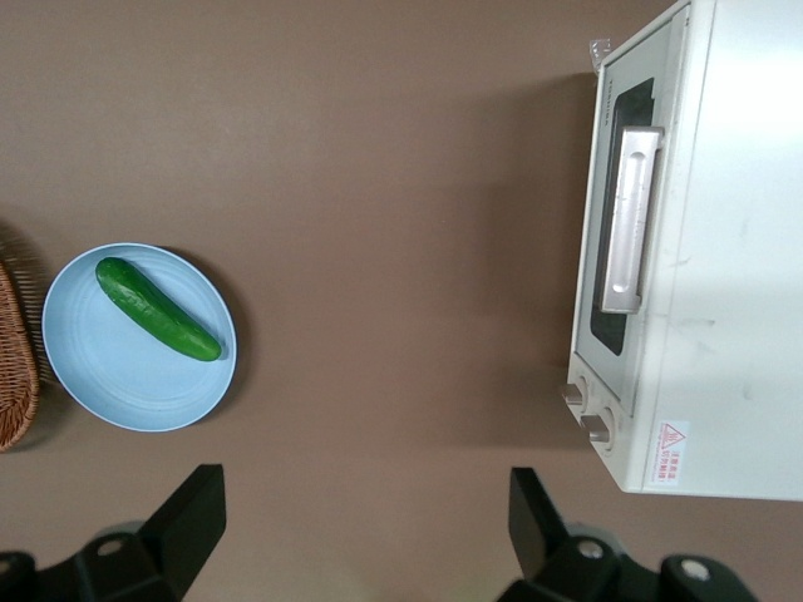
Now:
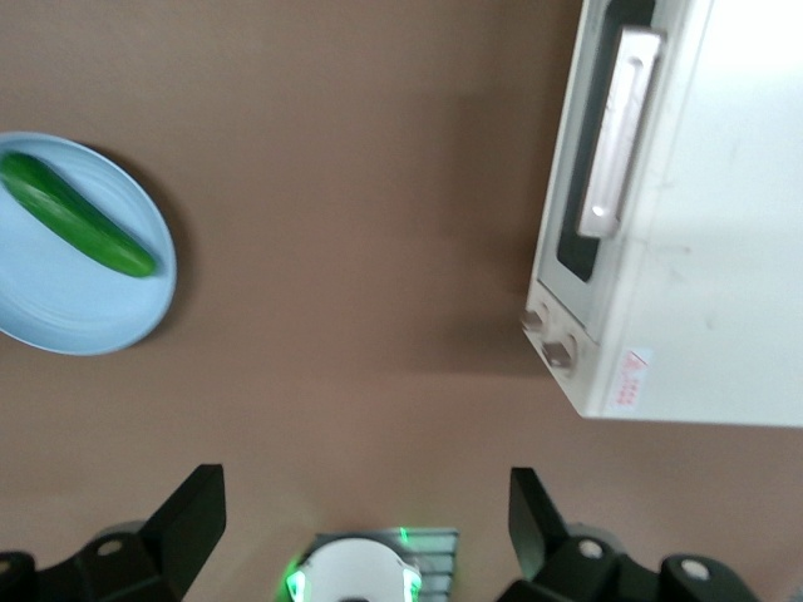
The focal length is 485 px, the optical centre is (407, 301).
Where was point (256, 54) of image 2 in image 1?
[308, 164]
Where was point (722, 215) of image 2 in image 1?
[742, 287]
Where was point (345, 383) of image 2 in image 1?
[393, 457]
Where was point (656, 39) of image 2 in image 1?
[656, 134]
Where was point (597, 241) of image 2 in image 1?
[625, 315]
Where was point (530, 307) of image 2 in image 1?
[570, 380]
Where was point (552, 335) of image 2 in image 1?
[591, 408]
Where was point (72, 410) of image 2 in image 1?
[143, 485]
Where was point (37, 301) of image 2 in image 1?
[119, 384]
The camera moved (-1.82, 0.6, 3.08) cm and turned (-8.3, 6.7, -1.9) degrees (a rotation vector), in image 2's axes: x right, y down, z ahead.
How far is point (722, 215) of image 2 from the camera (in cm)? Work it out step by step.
Match in image 1: (742, 287)
Lens distortion: small
With the camera's turn undone = (742, 287) rotated by (8.3, -6.7, 1.9) degrees = (669, 229)
Disparity in x = 669 - 722 = -53 px
Pixels from centre = 669 - 407 = 262 px
Depth = (focal length * move right - pixels from centre * move ahead) / disparity = (485 * (-1.82) - 262 * 3.08) / (-53) = (-882.7 - 806.96) / (-53) = -1689.66 / (-53) = 31.9 cm
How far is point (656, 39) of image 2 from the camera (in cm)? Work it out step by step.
Match in image 1: (656, 134)
Lens distortion: small
With the camera's turn undone = (656, 134) rotated by (8.3, -6.7, 1.9) degrees = (607, 70)
Disparity in x = 607 - 656 = -49 px
Pixels from centre = 607 - 407 = 200 px
Depth = (focal length * move right - pixels from centre * move ahead) / disparity = (485 * (-1.82) - 200 * 3.08) / (-49) = (-882.7 - 616) / (-49) = -1498.7 / (-49) = 30.6 cm
